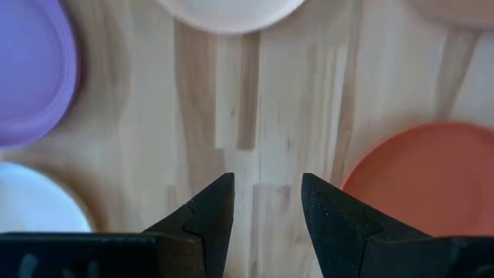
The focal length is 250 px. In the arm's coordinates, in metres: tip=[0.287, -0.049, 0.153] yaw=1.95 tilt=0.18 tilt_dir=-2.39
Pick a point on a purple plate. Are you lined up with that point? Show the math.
Purple plate: pixel (38, 51)
Spot straight below the gripper: (268, 131)
Gap right in the image ≈ -0.240 m
Gap up in the image ≈ 0.085 m
Image right, in the arm's axes = (cos(yaw), sin(yaw)) = (cos(1.95), sin(1.95)) = (-0.370, 0.929)
Image up, in the arm's axes = (-sin(yaw), cos(yaw)) = (-0.929, -0.370)
Move = gap right × image right + gap up × image up = -0.240 × (-0.370, 0.929) + 0.085 × (-0.929, -0.370) = (0.010, -0.254) m
Goal = tip + move = (0.287, -0.049) + (0.010, -0.254) = (0.297, -0.303) m
Length of the move = √(0.010² + (-0.254)²) = 0.254 m
Lined up (within 0.02 m)? 0.254 ≥ 0.02, so no
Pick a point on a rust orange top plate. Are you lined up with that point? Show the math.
Rust orange top plate: pixel (422, 177)
Spot straight below the gripper: (268, 131)
Gap right in the image ≈ 0.168 m
Gap up in the image ≈ -0.050 m
Image right, in the arm's axes = (cos(yaw), sin(yaw)) = (cos(1.95), sin(1.95)) = (-0.370, 0.929)
Image up, in the arm's axes = (-sin(yaw), cos(yaw)) = (-0.929, -0.370)
Move = gap right × image right + gap up × image up = 0.168 × (-0.370, 0.929) + (-0.050) × (-0.929, -0.370) = (-0.016, 0.175) m
Goal = tip + move = (0.287, -0.049) + (-0.016, 0.175) = (0.271, 0.126) m
Length of the move = √((-0.016)² + 0.175²) = 0.176 m
Lined up (within 0.02 m)? 0.176 ≥ 0.02, so no
